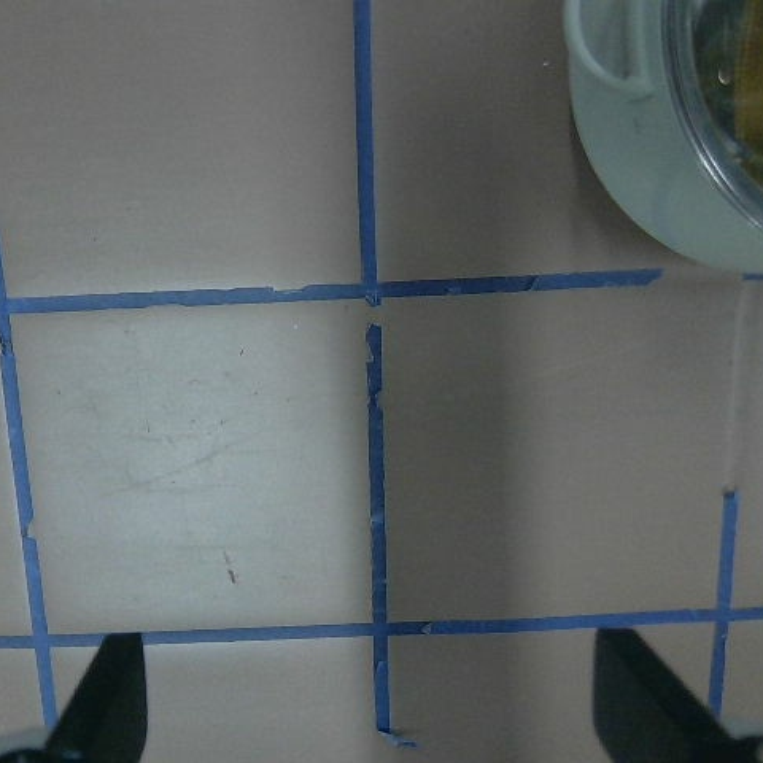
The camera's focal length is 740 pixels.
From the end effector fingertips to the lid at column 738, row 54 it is 15.5 in.
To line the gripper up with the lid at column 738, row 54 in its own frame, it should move 8.5 in to the right and 8.1 in up.
